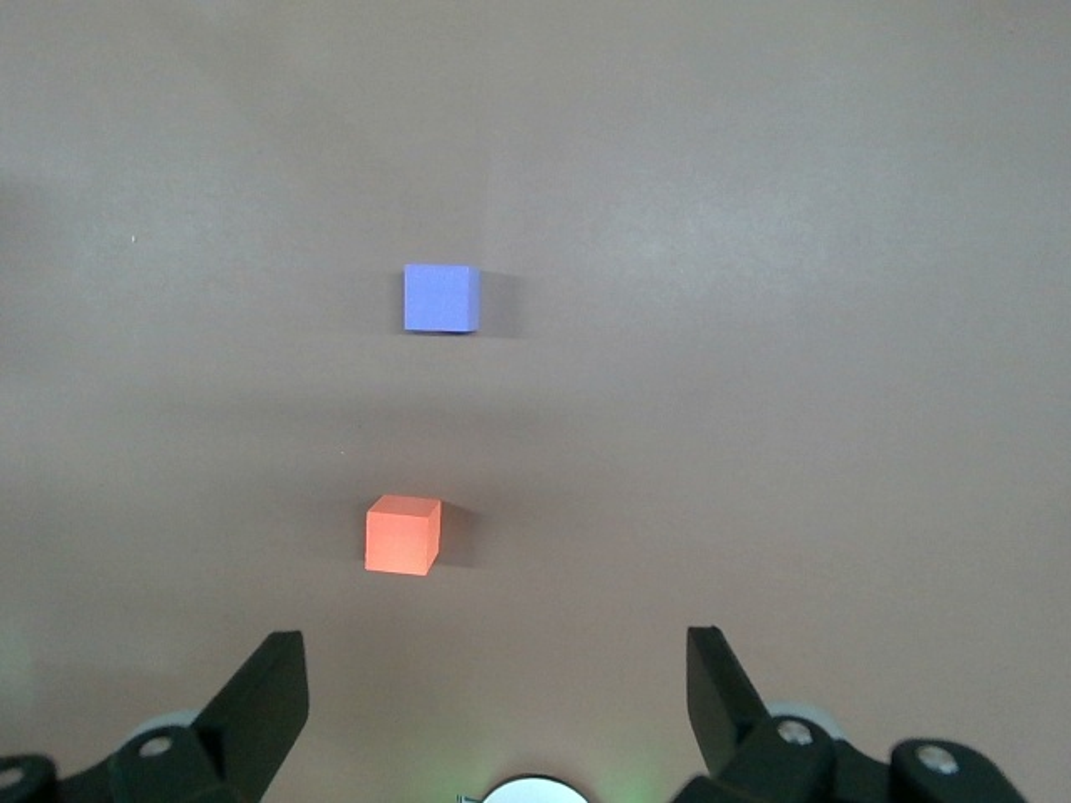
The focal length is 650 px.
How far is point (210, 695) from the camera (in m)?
0.750
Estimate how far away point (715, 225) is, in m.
0.619
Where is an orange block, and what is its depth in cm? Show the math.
Pixel: (404, 522)
Edges: (400, 573), (405, 496)
Apparent span = √((405 - 400)² + (573 - 496)²) = 77 px
Real span ≈ 7.7 cm
Depth = focal length · real span / apparent span = 650 · 7.7 / 77 = 65.0 cm
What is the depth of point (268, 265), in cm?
66.5
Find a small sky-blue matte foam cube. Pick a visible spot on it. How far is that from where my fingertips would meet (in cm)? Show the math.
Where the fingertips would meet: pixel (497, 639), depth ≈ 16.4 cm
Small sky-blue matte foam cube: pixel (440, 291), depth ≈ 59.3 cm
Forward = object depth - fingertip depth = 59.3 - 16.4 = 42.9 cm
Right of the fingertips ≈ -8.0 cm
Down from the fingertips ≈ -16.2 cm
Distance = √(forward² + right² + down²) = √(42.9² + (-8.0)² + (-16.2)²) = 46.5 cm
